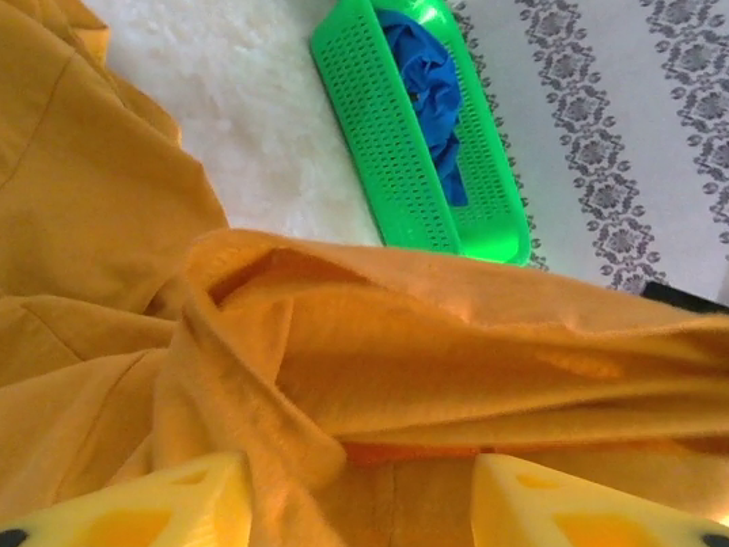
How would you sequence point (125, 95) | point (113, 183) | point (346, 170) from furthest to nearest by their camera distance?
point (346, 170) → point (125, 95) → point (113, 183)

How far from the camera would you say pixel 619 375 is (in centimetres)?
12.4

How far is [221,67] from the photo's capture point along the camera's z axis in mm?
464

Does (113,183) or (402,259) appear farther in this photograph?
(113,183)

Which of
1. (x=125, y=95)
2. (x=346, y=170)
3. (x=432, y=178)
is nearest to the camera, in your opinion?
(x=125, y=95)

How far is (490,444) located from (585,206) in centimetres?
63.5

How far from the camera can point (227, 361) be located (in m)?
0.127

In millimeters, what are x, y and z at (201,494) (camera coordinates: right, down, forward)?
(-23, 31, 73)

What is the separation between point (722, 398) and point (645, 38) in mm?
666

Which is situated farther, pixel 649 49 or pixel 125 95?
pixel 649 49

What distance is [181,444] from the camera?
125 mm

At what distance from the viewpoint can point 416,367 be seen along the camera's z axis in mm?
138

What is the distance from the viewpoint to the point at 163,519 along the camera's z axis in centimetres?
7.0

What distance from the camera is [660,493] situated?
0.387ft

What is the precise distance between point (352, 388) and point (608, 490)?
0.250 ft

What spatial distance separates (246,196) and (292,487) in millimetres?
346

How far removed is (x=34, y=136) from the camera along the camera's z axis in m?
0.286

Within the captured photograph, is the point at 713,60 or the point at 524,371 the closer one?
the point at 524,371

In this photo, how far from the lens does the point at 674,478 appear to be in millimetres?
119

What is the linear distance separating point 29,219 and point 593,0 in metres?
0.692

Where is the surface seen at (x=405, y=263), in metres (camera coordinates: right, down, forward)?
(0.009, -0.002, 0.123)

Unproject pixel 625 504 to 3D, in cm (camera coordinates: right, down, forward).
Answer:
(3.6, 3.1, 7.2)

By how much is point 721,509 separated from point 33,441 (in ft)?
0.616
